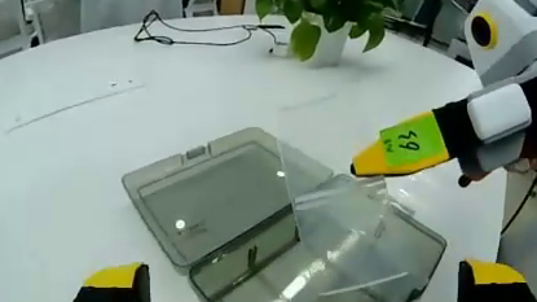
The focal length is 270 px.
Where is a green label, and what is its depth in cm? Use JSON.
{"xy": [412, 141], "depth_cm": 12.4}
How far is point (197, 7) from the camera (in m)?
2.455
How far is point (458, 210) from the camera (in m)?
0.300
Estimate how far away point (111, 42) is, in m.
0.610
